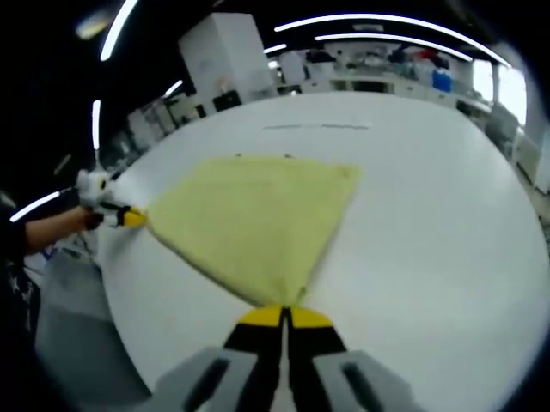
The range from the camera to the garment at [254, 215] is 22cm.
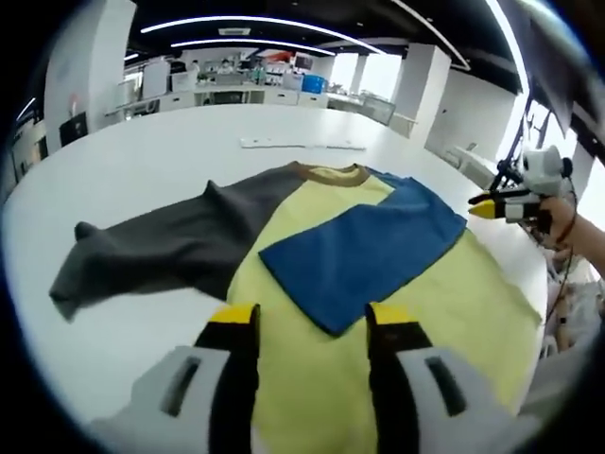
The range from the camera to the grey sleeve at [161, 246] is 13cm.
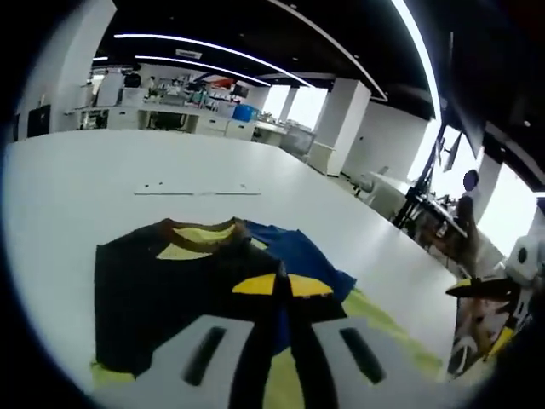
The range from the camera to the folded garment at [213, 273] is 19cm.
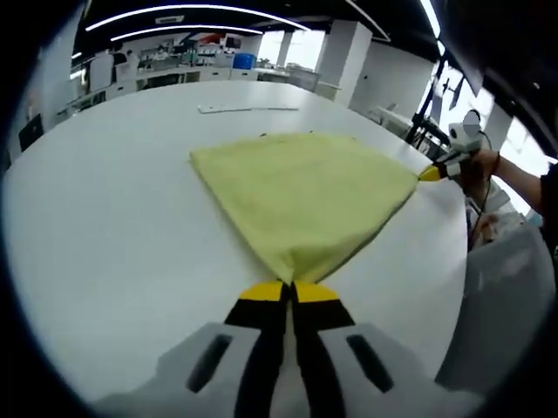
The range from the camera to the spot at pixel [346, 203] is 21cm.
